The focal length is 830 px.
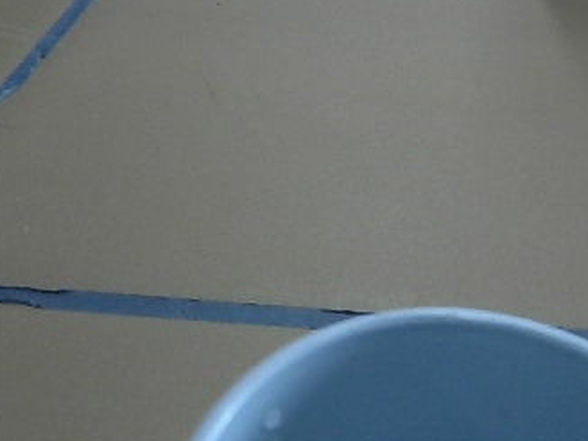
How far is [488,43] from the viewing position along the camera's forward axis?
0.476 m

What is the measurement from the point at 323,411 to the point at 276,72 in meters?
0.315

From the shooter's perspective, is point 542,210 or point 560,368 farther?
point 542,210

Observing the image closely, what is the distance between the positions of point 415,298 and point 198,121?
15.0 centimetres

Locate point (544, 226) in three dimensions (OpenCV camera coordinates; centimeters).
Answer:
(10.2, 0.2, 33.1)

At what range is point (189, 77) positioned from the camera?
42.6 cm

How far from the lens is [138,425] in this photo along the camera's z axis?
0.245 metres

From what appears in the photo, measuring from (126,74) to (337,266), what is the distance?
0.180 meters

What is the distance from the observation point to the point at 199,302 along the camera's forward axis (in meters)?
0.290

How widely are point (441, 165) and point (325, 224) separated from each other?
0.233ft

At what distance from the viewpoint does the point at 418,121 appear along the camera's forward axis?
1.307 feet

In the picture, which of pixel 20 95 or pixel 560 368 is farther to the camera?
pixel 20 95

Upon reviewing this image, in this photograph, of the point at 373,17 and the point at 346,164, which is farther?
the point at 373,17

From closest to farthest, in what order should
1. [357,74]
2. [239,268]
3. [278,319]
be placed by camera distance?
1. [278,319]
2. [239,268]
3. [357,74]

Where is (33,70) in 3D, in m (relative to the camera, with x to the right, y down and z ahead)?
(-0.128, -0.074, 0.428)

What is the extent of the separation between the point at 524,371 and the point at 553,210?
0.738ft

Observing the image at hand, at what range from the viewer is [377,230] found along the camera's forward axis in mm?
326

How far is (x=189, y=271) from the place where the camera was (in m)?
0.303

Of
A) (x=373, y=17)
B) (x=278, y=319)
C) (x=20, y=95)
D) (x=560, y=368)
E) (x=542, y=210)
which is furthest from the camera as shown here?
(x=373, y=17)

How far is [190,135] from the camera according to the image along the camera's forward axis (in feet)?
1.249

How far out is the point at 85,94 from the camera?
409mm

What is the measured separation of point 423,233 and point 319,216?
42 millimetres

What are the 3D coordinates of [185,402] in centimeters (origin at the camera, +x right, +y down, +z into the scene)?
(-3.2, 5.5, 25.3)
